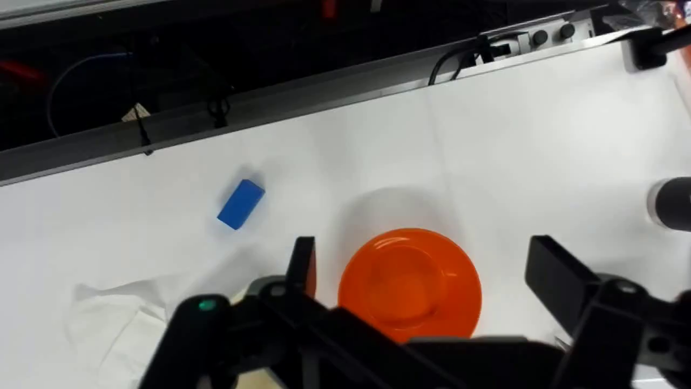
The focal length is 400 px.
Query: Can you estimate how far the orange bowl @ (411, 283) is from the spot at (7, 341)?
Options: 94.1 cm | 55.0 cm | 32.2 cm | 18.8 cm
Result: 55.0 cm
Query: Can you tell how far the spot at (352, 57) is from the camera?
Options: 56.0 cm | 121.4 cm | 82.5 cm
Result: 121.4 cm
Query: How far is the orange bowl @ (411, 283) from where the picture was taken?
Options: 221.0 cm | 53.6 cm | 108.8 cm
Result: 53.6 cm
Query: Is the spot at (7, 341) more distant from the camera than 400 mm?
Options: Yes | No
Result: Yes
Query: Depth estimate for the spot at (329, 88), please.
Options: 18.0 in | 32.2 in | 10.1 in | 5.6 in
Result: 32.2 in
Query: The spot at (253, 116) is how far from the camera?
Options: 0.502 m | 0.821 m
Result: 0.821 m
